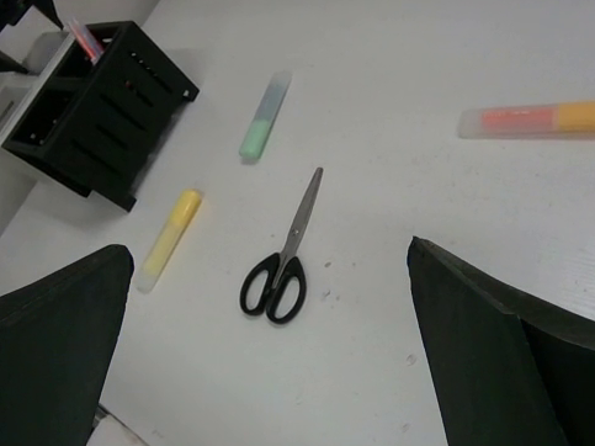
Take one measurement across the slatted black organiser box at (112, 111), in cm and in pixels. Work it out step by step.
True size: about 14.7 cm
Edges: (51, 74), (158, 140)
Size in pixels = sqrt((158 - 51)^2 + (140 - 74)^2) = 126 px
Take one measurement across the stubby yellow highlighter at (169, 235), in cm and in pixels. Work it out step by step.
True size: about 12.1 cm
Edges: (140, 289), (195, 190)
Size in pixels = sqrt((195 - 140)^2 + (289 - 190)^2) = 113 px
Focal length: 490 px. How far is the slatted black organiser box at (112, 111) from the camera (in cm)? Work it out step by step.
Distance = focal length * true size / size in pixels = 490 * 14.7 / 126 = 57.2 cm
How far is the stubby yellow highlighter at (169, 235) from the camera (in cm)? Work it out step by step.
Distance = focal length * true size / size in pixels = 490 * 12.1 / 113 = 52.5 cm
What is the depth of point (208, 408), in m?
0.41
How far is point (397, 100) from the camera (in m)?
0.48
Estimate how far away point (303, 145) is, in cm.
51.0
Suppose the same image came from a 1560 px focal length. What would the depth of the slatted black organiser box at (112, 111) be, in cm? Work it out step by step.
Distance = focal length * true size / size in pixels = 1560 * 14.7 / 126 = 182.0 cm
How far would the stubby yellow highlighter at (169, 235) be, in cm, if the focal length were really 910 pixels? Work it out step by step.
Distance = focal length * true size / size in pixels = 910 * 12.1 / 113 = 97.4 cm
